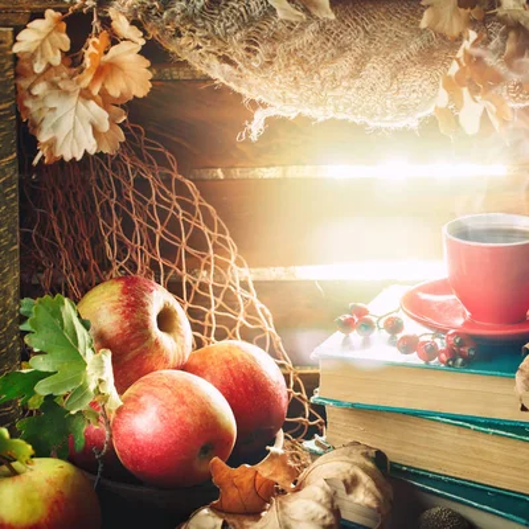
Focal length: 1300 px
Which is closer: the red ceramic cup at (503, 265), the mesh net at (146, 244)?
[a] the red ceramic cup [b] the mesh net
[a] the red ceramic cup
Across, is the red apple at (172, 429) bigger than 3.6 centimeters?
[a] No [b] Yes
[b] Yes
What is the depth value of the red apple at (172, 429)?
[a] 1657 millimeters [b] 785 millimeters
[b] 785 millimeters
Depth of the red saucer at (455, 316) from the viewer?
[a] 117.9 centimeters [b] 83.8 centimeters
[b] 83.8 centimeters
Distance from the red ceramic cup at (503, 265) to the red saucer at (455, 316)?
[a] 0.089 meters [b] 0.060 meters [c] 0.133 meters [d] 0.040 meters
[b] 0.060 meters
